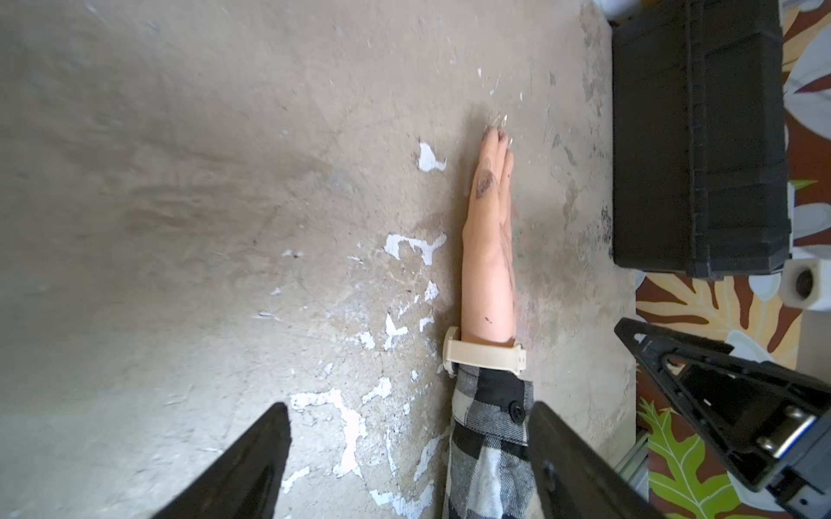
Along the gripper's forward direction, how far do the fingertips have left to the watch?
Roughly 9.0 centimetres.
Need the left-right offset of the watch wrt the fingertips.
Right 5.0 centimetres.
